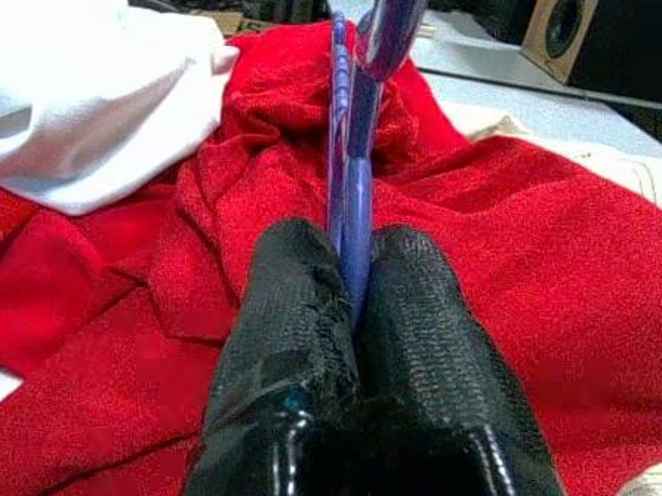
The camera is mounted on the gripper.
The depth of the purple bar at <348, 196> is 0.082 m.
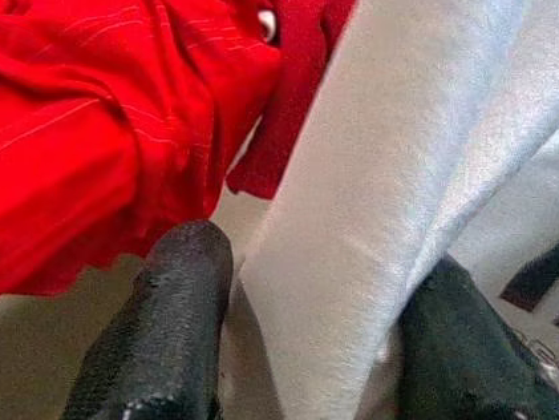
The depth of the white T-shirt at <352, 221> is 0.066 m.
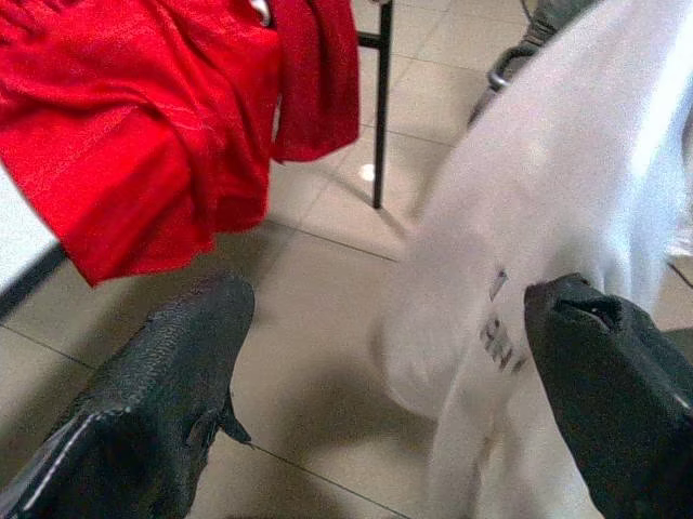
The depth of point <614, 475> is 0.070 m.
